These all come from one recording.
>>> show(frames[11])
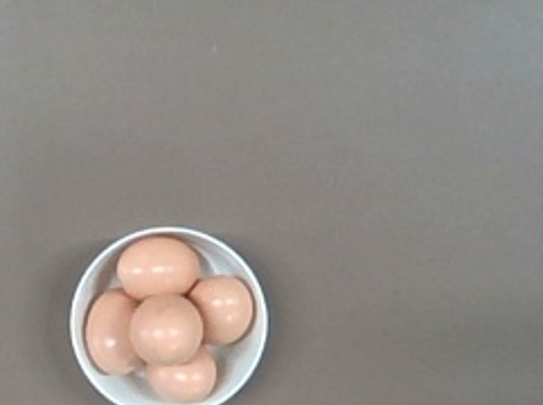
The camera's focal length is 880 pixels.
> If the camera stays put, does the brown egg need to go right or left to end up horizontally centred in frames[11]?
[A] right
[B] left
[A]
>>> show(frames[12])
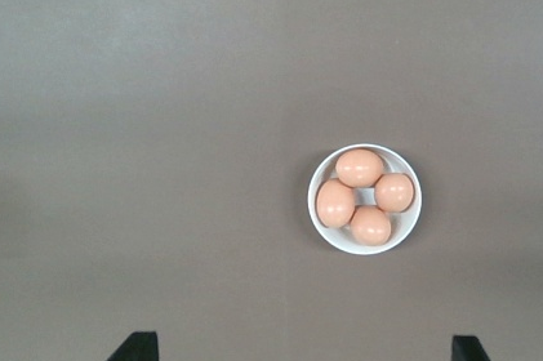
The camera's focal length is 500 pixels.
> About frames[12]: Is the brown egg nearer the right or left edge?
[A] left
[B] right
[B]
